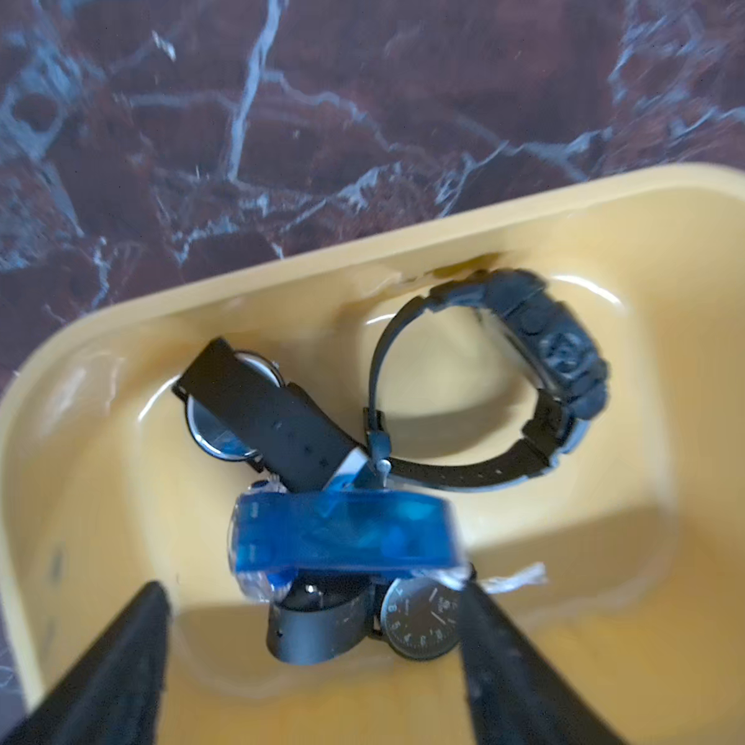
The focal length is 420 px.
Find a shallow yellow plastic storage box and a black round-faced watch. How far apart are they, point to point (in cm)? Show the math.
Shallow yellow plastic storage box: at (710, 529), depth ~ 16.1 cm
Black round-faced watch: at (544, 332), depth ~ 12.5 cm
Offset across the image ~ 10.8 cm
Depth offset = 16.1 - 12.5 = 3.6 cm
Straight-line distance = sqrt(offset across the image**2 + depth offset**2) = sqrt(10.8**2 + 3.6**2) = 11.4 cm
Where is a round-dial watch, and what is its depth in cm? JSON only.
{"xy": [420, 606], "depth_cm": 16.6}
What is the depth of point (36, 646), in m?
0.116
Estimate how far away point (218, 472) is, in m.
0.174
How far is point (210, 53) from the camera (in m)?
0.173
